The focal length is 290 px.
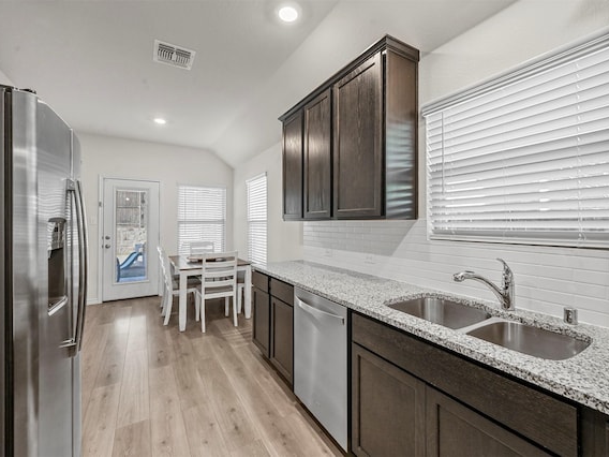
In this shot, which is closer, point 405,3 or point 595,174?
point 595,174

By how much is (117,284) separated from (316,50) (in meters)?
4.95

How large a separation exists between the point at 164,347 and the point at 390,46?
3.50m

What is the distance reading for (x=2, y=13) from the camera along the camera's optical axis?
2107 millimetres

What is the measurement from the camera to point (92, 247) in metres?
4.95

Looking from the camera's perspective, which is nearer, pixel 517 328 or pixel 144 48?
pixel 517 328

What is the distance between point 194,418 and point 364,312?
1515mm

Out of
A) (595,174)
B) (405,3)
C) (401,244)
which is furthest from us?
(401,244)

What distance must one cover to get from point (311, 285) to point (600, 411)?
147 centimetres

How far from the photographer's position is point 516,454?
894 mm

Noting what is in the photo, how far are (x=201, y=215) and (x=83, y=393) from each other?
3895 millimetres

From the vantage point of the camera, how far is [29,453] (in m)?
0.96

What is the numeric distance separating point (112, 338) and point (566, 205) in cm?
433

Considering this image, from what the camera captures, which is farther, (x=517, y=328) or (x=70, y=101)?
(x=70, y=101)

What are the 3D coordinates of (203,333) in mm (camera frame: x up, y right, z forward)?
(-1276, -1230, 3618)

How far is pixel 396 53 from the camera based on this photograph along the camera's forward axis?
1866 millimetres

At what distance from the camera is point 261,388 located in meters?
2.43

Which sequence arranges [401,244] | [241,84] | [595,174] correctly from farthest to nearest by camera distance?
1. [241,84]
2. [401,244]
3. [595,174]

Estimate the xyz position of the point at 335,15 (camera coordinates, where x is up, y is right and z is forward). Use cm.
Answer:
(147, 21, 202)

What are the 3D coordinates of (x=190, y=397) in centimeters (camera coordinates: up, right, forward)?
(-132, -89, 233)

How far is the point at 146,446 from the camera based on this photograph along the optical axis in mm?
1824

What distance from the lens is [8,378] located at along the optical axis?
91cm

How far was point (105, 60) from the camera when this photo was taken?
9.02ft
